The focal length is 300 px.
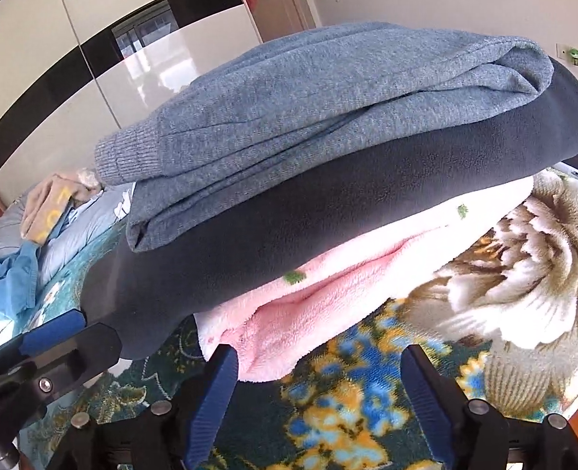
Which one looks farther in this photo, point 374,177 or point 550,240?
point 550,240

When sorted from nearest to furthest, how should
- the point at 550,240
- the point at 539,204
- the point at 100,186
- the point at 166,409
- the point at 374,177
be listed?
the point at 166,409
the point at 374,177
the point at 550,240
the point at 539,204
the point at 100,186

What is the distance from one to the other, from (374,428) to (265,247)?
11.2cm

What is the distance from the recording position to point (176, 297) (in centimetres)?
14.1

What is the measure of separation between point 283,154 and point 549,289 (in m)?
0.19

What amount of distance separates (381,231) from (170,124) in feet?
0.42

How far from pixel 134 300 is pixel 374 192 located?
13.8 centimetres

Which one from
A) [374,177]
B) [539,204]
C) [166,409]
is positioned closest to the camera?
[166,409]

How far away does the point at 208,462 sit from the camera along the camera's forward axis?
139mm

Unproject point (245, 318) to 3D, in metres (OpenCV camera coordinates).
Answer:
(-0.026, 0.048, 0.166)

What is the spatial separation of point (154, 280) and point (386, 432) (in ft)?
0.48

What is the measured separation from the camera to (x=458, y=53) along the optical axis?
0.11 m

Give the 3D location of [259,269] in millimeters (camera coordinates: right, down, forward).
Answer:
(-14, 16, 136)

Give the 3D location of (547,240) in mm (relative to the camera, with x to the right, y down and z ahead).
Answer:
(196, -4, 160)

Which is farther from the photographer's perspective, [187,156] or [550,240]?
[550,240]

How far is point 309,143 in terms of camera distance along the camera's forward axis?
0.456ft

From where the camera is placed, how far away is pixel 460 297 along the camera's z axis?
16.4cm

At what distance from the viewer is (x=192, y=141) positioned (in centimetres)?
13.1

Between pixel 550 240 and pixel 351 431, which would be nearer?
pixel 351 431

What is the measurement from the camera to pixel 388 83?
0.401 ft

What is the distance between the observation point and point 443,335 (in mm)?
150

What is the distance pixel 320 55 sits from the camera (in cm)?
14.2
